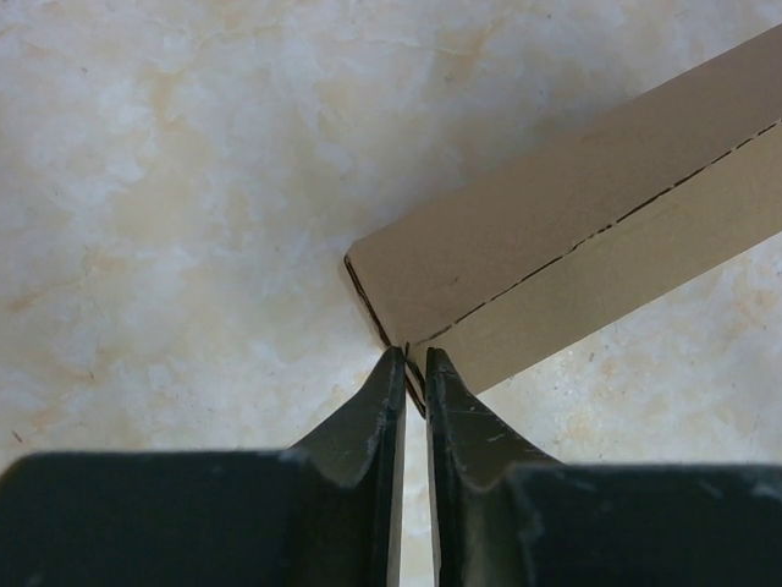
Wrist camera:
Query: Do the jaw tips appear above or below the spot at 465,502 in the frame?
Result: The jaw tips appear above the spot at 465,502 in the frame.
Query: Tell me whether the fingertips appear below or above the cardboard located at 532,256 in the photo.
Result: The fingertips appear below the cardboard located at 532,256 in the photo.
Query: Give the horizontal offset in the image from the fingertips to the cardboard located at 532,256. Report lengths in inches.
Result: Approximately 1.5 inches to the right.
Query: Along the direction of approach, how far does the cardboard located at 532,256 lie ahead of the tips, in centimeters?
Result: 4.1 centimeters forward.
